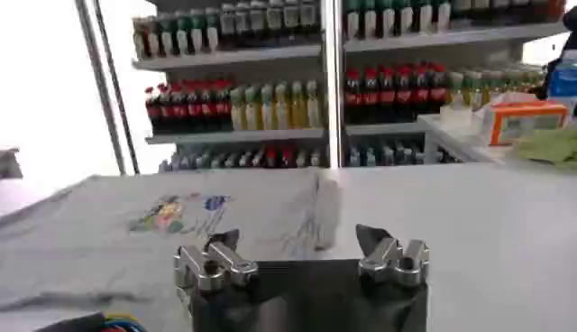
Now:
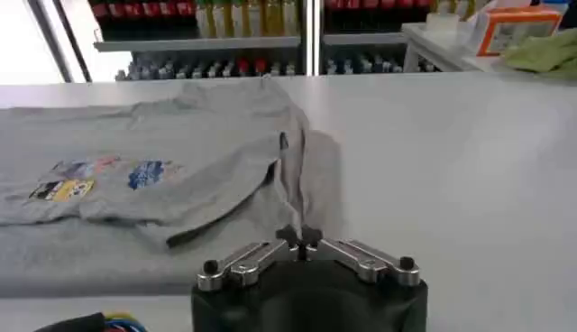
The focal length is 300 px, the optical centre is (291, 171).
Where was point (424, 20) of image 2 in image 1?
[438, 112]
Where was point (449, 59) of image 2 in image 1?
[463, 148]
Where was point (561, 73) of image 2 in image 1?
[574, 164]
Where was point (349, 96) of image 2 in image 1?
[360, 190]
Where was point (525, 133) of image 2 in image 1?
[537, 228]
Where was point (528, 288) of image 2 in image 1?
out of view
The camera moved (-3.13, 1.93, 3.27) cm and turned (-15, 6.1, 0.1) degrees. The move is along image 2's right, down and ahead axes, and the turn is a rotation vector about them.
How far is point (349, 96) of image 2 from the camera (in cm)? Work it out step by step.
Same point in image 1: (360, 190)
Lens distortion: small
Corrected for the turn = (360, 190) rotated by (15, -6.1, -0.1) degrees = (328, 111)
Shift in x = 328 - 349 = -21 px
Pixels from centre = 328 - 291 = 37 px
Depth = (focal length * move right - pixels from centre * move ahead) / shift = (300 * (-3.13) - 37 * 3.27) / (-21) = (-939 - 120.99) / (-21) = -1059.99 / (-21) = 50.5 cm
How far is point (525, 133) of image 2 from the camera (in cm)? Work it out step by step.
Same point in image 1: (537, 228)
Lens distortion: small
Corrected for the turn = (537, 228) rotated by (15, -6.1, -0.1) degrees = (485, 147)
Shift in x = 485 - 525 = -40 px
Pixels from centre = 485 - 291 = 194 px
Depth = (focal length * move right - pixels from centre * move ahead) / shift = (300 * (-3.13) - 194 * 3.27) / (-40) = (-939 - 634.38) / (-40) = -1573.38 / (-40) = 39.3 cm
